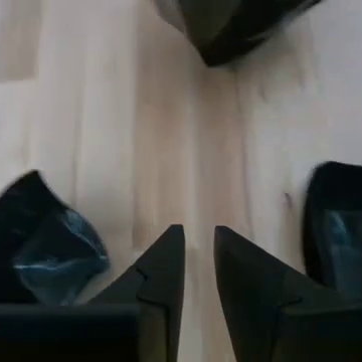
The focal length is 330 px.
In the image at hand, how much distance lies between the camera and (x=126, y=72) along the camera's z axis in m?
0.26

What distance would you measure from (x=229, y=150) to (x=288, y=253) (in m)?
0.08

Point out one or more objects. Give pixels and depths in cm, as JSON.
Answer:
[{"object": "angular dish", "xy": [27, 254], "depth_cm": 22.2}]

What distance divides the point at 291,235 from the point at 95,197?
0.14 meters

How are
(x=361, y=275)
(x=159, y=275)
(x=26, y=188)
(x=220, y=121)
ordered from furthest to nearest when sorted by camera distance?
(x=220, y=121)
(x=26, y=188)
(x=361, y=275)
(x=159, y=275)

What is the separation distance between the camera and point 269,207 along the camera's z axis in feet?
0.69

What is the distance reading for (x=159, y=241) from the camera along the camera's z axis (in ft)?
0.30

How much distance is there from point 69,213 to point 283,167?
14.5 centimetres

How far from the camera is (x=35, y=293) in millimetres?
216

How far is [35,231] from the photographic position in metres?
0.22

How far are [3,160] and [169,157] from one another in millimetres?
137

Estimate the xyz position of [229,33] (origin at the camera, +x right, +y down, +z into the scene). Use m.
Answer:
(0.028, -0.087, 0.194)

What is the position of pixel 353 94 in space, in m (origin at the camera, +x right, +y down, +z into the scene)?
(0.114, -0.058, 0.219)

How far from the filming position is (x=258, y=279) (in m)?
0.07

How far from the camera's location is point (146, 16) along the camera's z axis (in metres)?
0.27

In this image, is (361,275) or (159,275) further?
(361,275)

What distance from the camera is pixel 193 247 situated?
8.37 inches

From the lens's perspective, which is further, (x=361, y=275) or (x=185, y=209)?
(x=185, y=209)
